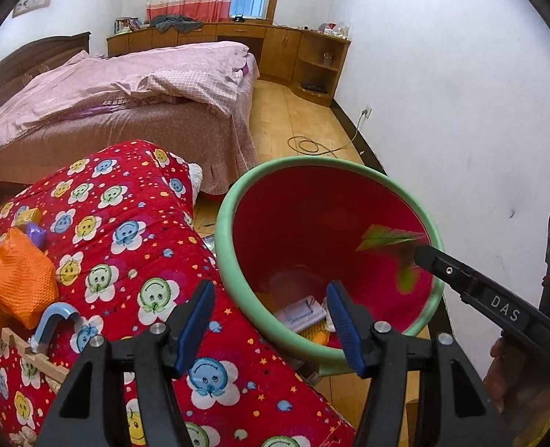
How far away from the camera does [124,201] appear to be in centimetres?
20.7

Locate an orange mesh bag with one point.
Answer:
(21,276)

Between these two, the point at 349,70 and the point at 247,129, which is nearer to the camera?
the point at 247,129

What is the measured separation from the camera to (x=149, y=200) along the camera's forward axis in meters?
0.213

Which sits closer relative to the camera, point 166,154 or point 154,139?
point 166,154

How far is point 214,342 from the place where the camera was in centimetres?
13.7

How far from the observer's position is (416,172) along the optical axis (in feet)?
3.159

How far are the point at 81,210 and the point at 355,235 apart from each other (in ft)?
1.269

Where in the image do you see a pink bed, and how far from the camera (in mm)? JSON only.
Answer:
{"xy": [122, 89], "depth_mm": 582}

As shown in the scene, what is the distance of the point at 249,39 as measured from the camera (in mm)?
2159

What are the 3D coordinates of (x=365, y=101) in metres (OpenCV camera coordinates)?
(0.696, -0.944, 1.464)

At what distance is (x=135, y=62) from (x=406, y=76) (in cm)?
175.4

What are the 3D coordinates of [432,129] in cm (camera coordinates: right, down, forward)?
(75.5, -45.0, 82.3)

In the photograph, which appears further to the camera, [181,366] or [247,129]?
[247,129]

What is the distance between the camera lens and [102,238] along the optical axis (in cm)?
17.3

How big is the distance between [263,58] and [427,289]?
3.040 metres

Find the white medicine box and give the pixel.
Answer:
(300, 311)

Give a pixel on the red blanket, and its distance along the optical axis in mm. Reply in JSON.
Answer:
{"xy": [122, 247], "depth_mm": 171}

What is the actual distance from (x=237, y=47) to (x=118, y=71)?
0.950 m

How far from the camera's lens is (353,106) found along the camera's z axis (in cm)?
165.6

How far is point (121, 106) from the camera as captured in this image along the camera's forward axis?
1.998 ft
